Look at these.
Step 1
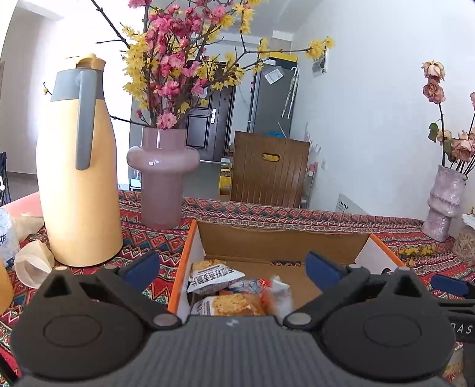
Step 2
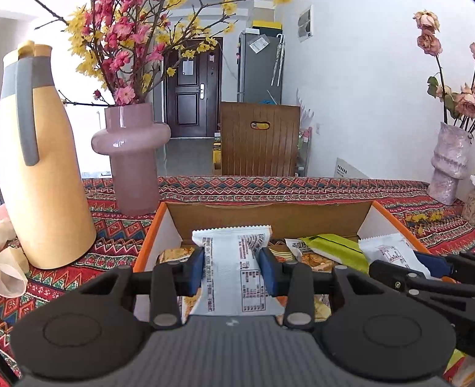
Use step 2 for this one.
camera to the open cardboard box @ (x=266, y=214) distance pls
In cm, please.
approximately 31.8 cm
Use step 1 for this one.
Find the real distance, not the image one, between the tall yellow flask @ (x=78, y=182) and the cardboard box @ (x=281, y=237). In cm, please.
approximately 31.9 cm
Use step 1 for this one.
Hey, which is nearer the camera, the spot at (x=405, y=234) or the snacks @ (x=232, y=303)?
the snacks @ (x=232, y=303)
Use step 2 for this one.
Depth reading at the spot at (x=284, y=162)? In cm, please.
approximately 112.8 cm
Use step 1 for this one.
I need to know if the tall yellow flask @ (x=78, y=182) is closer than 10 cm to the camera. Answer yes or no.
no
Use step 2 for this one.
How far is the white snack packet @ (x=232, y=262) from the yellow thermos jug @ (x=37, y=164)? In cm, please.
approximately 25.2 cm
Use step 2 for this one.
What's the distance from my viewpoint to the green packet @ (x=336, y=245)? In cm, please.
approximately 27.5 cm
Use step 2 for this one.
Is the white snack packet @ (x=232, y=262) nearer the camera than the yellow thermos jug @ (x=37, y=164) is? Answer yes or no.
yes
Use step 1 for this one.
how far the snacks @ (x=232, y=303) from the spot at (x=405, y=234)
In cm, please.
approximately 63.7 cm
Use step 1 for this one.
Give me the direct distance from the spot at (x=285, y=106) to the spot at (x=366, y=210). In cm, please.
approximately 208.2 cm
